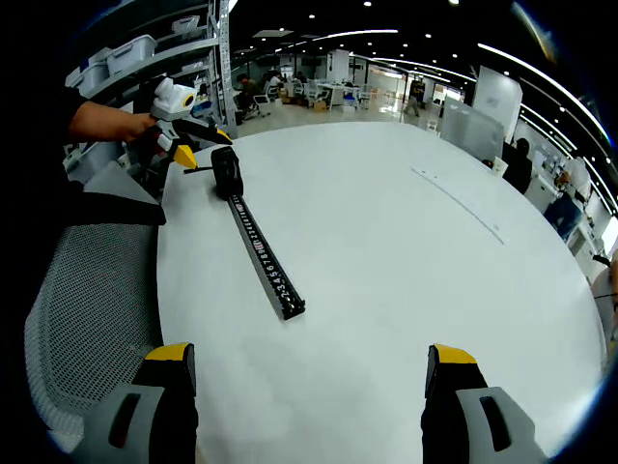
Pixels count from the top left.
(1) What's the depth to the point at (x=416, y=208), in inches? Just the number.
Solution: 13.2
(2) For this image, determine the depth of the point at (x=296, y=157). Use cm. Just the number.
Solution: 45.5
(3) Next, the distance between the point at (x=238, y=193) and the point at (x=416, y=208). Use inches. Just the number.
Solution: 12.7
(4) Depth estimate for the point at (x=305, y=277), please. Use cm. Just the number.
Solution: 23.7
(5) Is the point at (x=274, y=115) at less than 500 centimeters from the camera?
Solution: Yes.
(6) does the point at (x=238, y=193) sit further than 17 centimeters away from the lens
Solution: Yes.
